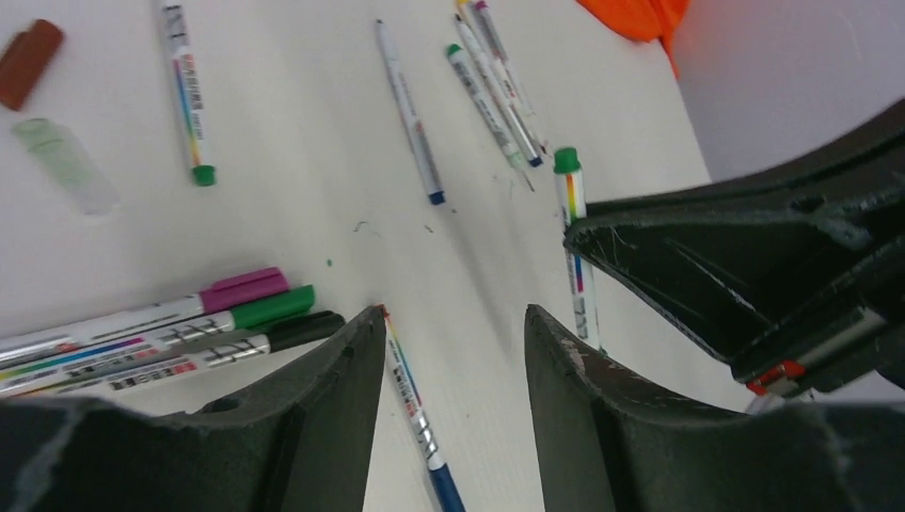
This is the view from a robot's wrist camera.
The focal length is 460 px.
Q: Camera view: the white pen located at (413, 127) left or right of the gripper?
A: Left
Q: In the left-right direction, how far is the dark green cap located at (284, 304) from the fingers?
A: 8.5cm to the left
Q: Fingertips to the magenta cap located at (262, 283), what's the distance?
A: 12.2cm
